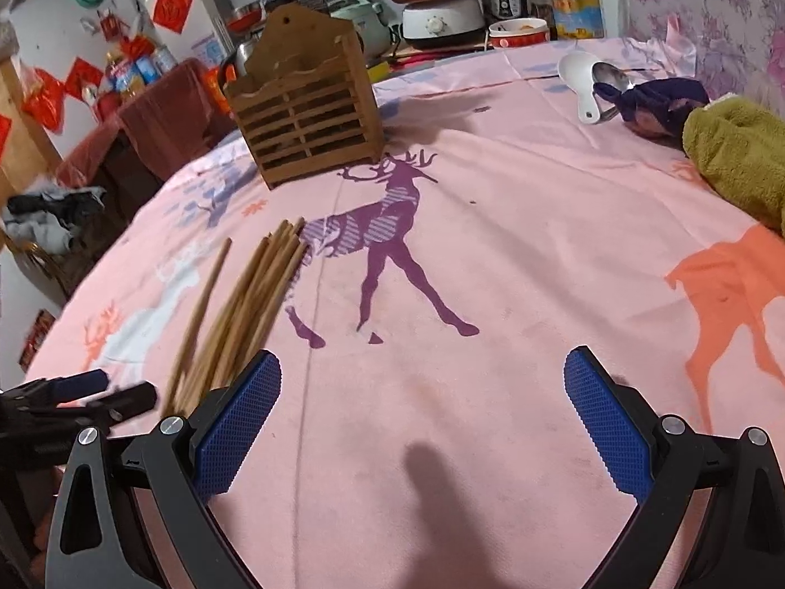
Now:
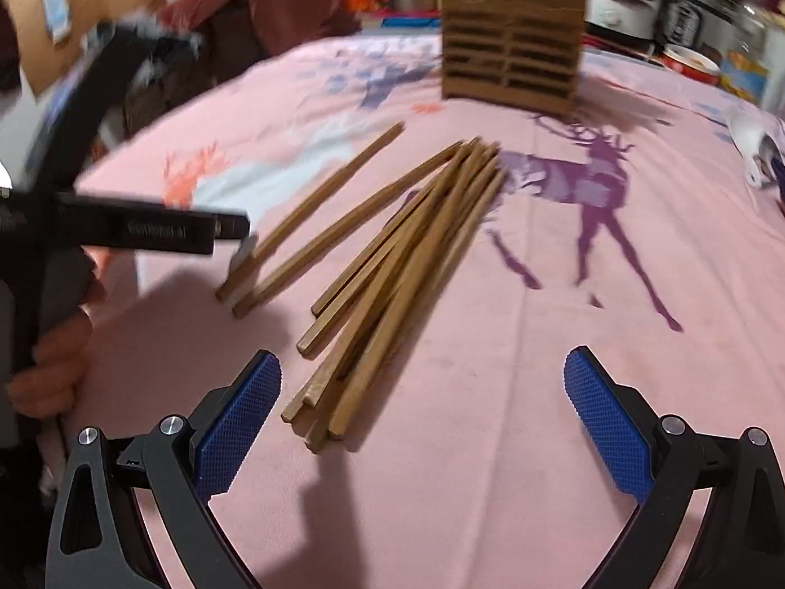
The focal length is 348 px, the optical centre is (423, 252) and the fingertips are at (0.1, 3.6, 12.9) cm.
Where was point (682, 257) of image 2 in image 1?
[476, 253]
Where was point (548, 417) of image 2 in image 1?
[334, 461]
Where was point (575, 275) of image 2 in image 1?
[358, 320]
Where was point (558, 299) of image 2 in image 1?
[339, 349]
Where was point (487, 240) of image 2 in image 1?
[285, 317]
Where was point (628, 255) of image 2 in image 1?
[414, 277]
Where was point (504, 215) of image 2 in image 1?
[299, 288]
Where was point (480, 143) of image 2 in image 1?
[284, 226]
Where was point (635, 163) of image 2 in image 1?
[434, 173]
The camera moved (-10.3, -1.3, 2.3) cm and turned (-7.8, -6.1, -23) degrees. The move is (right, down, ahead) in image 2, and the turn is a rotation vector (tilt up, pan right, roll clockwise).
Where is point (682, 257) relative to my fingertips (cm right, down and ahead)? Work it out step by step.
Same point in image 1: (476, 253)
Lens distortion: too large to triangulate
Depth by eye ≈ 17.1 cm
Right of the camera ≈ 16.0 cm
Down from the camera ≈ 0.3 cm
From the fingertips = (right, down, depth) - fingertips = (16.0, 0.3, 17.1) - (0.1, 3.6, 12.9) = (15.9, -3.3, 4.2) cm
Would the fingertips close on that exact spot? no
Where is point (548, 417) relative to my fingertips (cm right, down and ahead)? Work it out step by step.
Same point in image 1: (334, 461)
Lens distortion: too large to triangulate
Depth by eye ≈ 11.9 cm
Right of the camera ≈ 4.9 cm
Down from the camera ≈ 6.5 cm
From the fingertips = (right, down, depth) - fingertips = (4.9, 6.5, 11.9) - (0.1, 3.6, 12.9) = (4.8, 2.9, -1.0) cm
Would the fingertips close on that exact spot? no
